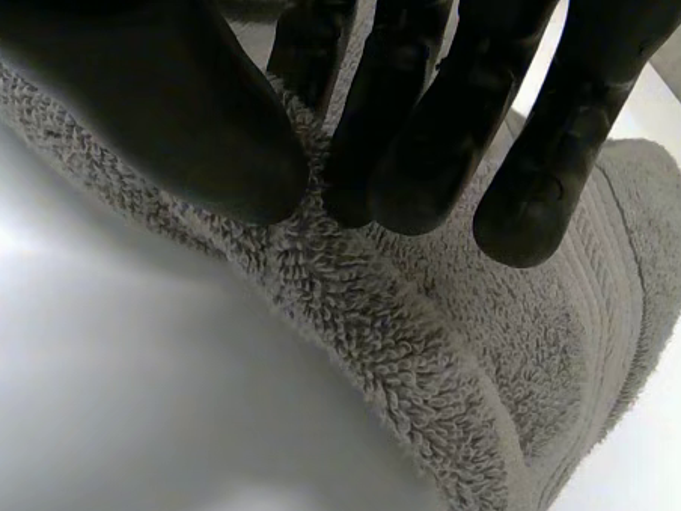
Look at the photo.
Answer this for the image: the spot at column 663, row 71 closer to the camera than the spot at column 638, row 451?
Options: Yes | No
No
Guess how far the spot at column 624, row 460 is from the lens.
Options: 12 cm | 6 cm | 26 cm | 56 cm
26 cm
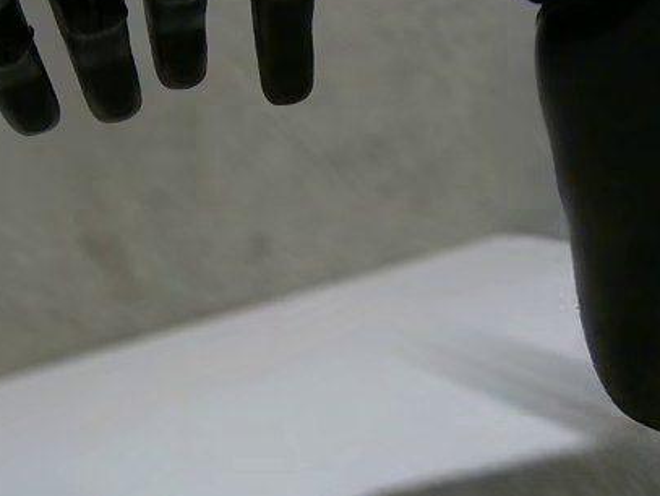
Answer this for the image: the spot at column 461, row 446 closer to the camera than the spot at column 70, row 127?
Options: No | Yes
Yes
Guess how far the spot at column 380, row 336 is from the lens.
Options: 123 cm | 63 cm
63 cm
